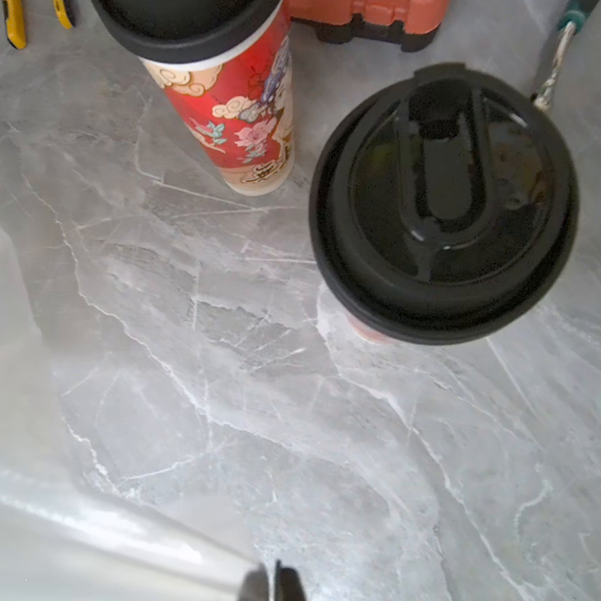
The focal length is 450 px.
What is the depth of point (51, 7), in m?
0.394
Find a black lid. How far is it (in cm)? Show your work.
Position in the image: (443, 213)
Endpoints: (379, 91), (506, 323)
Size in pixels = √((506 − 379)² + (323 − 91)²) = 264 px
Physical size ≈ 8.2 cm
Depth = focal length × physical size ÷ size in pixels = 450 × 8.2 ÷ 264 = 14.0 cm
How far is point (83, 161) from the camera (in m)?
0.373
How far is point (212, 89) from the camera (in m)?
0.209
